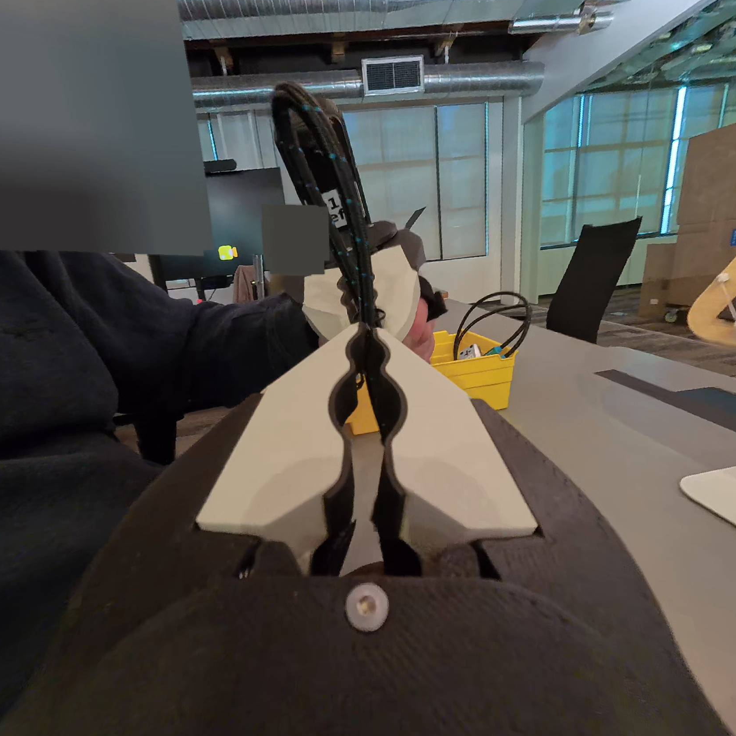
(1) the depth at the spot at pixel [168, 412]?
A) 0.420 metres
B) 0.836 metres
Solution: A) 0.420 metres
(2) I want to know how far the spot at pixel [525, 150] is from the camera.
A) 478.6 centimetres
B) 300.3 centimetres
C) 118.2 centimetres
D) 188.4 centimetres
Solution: A) 478.6 centimetres
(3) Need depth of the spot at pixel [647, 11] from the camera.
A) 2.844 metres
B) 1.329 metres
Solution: A) 2.844 metres
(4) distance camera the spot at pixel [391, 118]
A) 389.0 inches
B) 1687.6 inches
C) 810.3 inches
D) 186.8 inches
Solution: D) 186.8 inches
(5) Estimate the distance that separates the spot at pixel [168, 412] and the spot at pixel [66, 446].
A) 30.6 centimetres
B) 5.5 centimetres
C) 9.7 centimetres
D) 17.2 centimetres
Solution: D) 17.2 centimetres
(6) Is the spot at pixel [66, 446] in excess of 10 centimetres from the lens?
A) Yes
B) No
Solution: A) Yes
